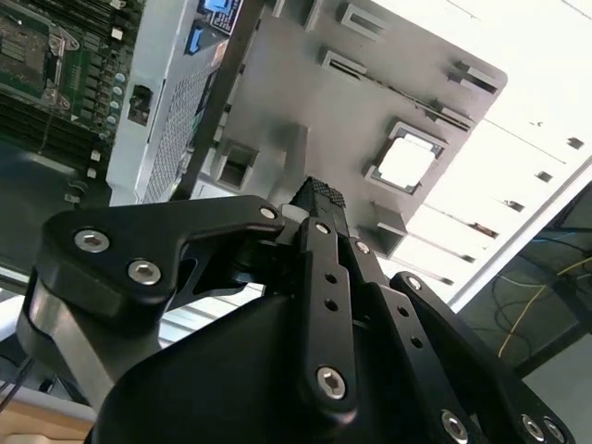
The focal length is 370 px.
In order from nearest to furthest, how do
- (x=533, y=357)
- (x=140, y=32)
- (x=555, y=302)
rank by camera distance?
1. (x=140, y=32)
2. (x=555, y=302)
3. (x=533, y=357)

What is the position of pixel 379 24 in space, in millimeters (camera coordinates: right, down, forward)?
(66, -152, 284)

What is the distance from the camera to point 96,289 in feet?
0.221

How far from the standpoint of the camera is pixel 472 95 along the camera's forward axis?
0.327m

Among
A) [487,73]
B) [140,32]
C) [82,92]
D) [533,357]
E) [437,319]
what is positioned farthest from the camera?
[533,357]

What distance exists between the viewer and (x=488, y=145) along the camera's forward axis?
0.358 m

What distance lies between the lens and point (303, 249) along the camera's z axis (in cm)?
10.8

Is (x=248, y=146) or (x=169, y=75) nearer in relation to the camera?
(x=169, y=75)

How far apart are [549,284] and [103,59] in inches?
64.73

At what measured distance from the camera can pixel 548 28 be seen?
0.304 m

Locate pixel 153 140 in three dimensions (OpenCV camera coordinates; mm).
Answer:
(-77, -43, 198)

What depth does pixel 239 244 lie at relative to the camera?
108 millimetres

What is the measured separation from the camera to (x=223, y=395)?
62mm

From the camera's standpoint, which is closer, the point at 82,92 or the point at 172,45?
the point at 172,45

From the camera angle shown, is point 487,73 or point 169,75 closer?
point 169,75

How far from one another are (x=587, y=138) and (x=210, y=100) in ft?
1.187

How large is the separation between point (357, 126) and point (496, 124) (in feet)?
0.436

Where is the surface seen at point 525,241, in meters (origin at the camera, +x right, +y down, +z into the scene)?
(0.263, 0.026, 0.413)

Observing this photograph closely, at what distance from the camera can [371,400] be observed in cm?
7.4

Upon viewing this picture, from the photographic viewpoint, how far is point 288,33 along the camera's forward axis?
308 mm

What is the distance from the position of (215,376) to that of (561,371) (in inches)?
80.92

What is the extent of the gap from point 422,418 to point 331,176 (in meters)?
0.318

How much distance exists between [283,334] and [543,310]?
183.5cm
